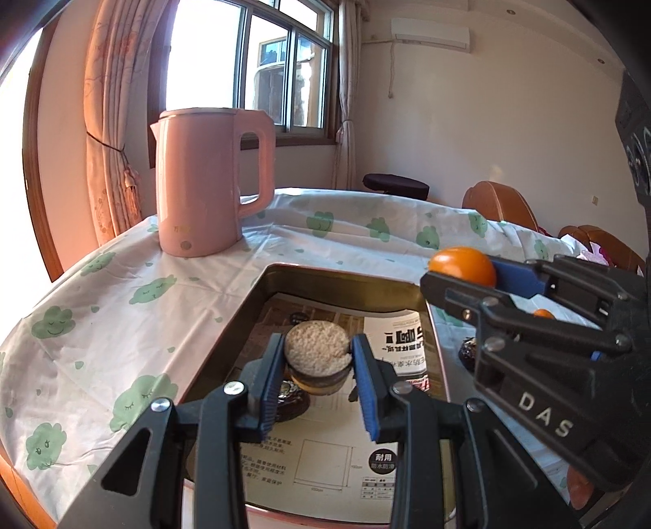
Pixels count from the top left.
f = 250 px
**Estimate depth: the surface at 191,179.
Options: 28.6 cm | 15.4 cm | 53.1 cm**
28.6 cm

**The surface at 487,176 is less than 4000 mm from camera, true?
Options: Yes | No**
Yes

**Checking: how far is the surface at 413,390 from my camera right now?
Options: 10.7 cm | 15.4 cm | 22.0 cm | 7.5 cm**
7.5 cm

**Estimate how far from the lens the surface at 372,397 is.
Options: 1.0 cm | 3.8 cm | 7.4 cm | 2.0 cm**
7.4 cm

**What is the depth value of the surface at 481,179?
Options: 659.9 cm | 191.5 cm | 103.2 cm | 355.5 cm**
191.5 cm

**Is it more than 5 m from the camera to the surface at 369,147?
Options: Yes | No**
No

